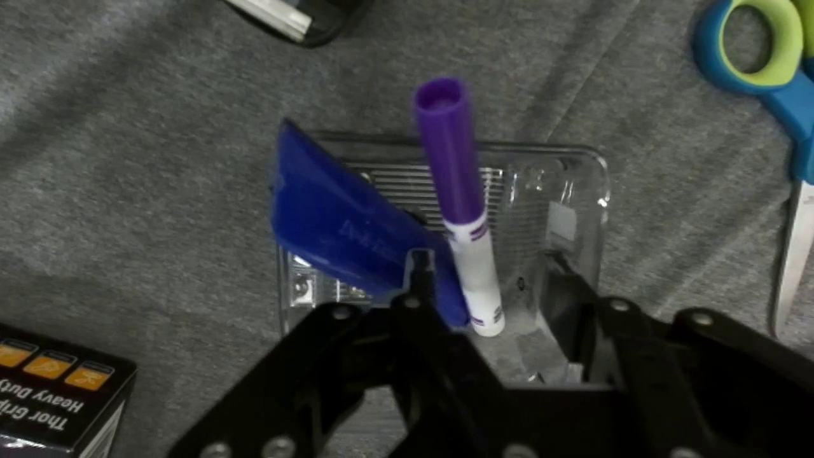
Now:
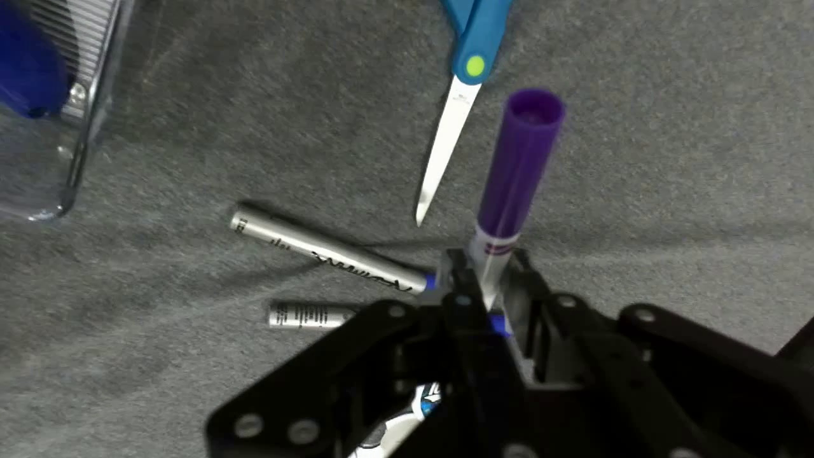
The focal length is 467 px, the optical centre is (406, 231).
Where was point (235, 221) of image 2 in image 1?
hidden
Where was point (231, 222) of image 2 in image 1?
hidden
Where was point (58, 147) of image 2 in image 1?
hidden
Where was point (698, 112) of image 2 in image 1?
out of view
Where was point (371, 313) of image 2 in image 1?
on the gripper
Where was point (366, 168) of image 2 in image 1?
[713, 292]
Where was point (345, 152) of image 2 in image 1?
[690, 282]
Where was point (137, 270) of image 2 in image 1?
hidden
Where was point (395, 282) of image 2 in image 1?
hidden
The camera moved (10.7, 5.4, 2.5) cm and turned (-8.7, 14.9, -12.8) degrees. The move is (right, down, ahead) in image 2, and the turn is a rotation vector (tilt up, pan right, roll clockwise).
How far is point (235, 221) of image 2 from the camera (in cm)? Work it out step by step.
Same point in image 1: hidden, so can't triangulate
Estimated depth: about 24.5 cm
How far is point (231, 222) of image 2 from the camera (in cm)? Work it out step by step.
Same point in image 1: hidden, so can't triangulate
Estimated depth: about 24.9 cm
